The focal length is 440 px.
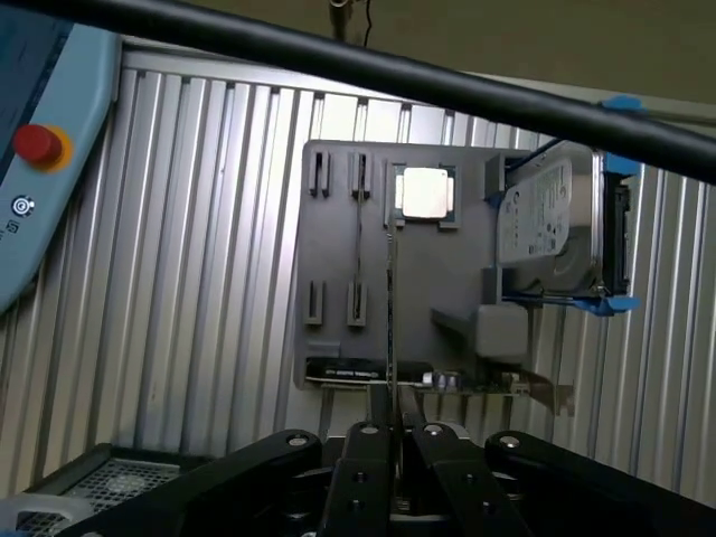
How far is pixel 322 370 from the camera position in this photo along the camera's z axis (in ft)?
0.999

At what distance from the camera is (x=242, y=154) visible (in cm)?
38.5

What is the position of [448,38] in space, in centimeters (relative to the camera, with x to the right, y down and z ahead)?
(23.8, -61.8, 114.8)

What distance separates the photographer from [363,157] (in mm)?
364

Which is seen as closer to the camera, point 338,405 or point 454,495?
point 454,495

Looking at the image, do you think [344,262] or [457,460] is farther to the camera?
[344,262]

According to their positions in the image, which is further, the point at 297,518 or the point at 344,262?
the point at 344,262

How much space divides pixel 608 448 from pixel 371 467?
0.382 meters

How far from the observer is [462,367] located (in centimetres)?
37.0

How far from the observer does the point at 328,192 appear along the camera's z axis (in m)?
0.369

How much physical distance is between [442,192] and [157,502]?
325 mm

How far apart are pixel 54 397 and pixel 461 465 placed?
15.77 inches

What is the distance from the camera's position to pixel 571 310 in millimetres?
390

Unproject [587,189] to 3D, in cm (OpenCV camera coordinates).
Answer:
(12.8, -4.7, 24.2)

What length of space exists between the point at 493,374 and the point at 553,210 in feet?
0.427

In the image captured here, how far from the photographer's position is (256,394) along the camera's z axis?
377 millimetres

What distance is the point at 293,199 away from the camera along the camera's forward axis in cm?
38.4
